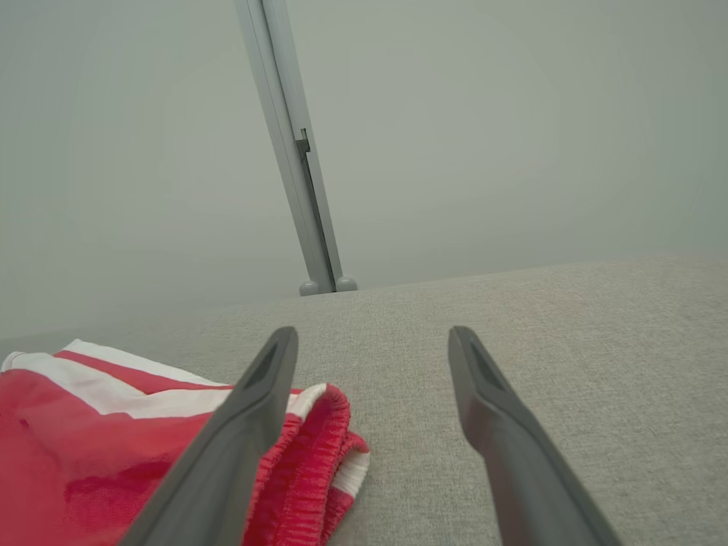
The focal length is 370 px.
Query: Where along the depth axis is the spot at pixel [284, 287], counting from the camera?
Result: 74 cm
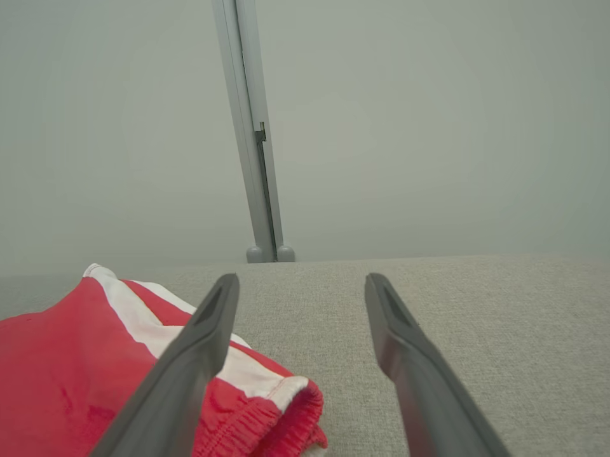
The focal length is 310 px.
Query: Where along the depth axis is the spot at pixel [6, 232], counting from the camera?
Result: 76 cm
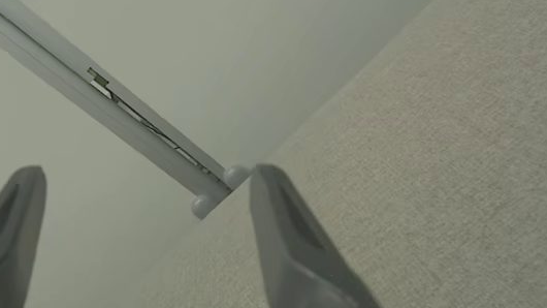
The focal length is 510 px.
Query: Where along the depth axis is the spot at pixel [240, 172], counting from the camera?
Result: 79 cm
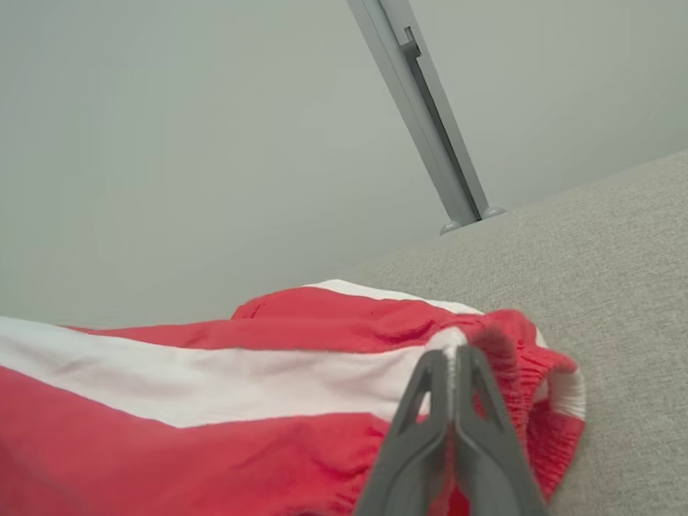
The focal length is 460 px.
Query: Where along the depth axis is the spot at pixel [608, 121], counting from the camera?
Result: 58 cm
